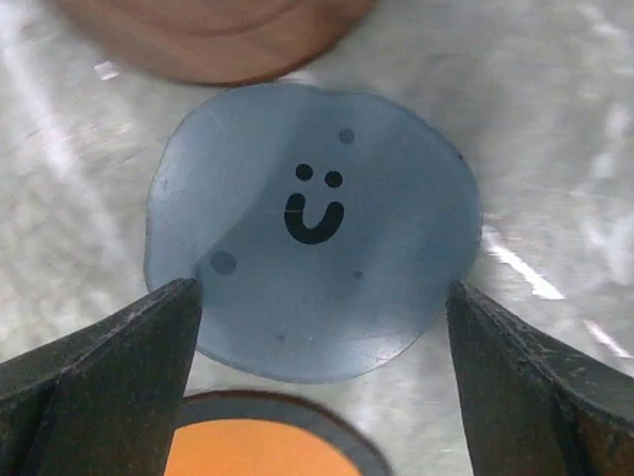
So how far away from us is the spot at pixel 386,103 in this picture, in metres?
Roughly 0.132 metres
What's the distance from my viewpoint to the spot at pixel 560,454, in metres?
Roughly 0.072 metres
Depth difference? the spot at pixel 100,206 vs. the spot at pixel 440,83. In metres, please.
Roughly 0.021 metres
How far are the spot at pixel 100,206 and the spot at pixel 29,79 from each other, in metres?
Roughly 0.035 metres
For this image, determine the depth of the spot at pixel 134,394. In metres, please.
Roughly 0.104 metres
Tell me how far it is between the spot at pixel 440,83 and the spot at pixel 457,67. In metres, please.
Roughly 0.005 metres
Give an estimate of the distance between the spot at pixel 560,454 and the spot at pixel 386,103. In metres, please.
Roughly 0.086 metres
